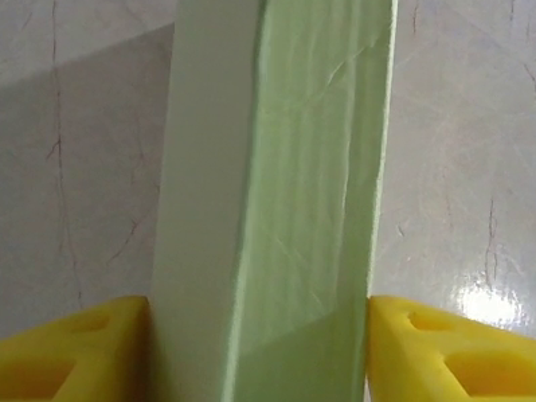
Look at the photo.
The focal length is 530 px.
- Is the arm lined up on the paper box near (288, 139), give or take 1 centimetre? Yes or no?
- no
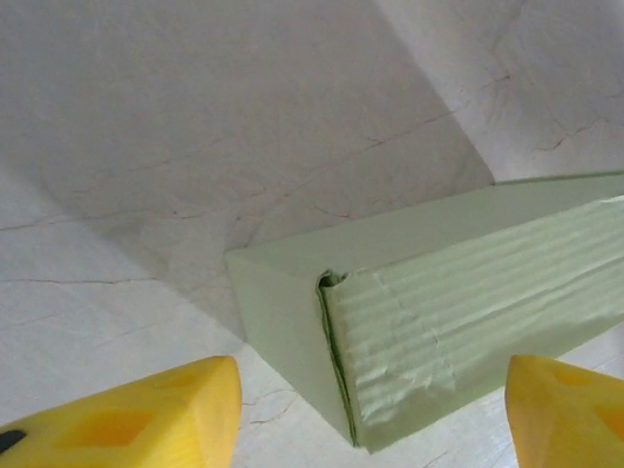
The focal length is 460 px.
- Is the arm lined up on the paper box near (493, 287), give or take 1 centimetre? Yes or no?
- no
